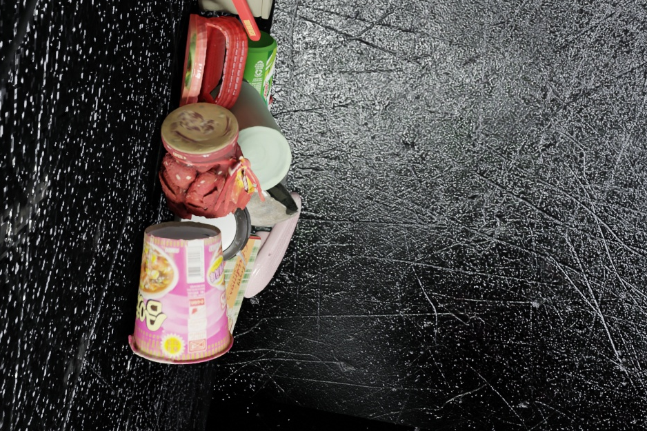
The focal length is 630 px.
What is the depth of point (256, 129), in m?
0.72
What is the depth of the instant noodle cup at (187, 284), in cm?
58.4
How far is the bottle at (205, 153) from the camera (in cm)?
60.1
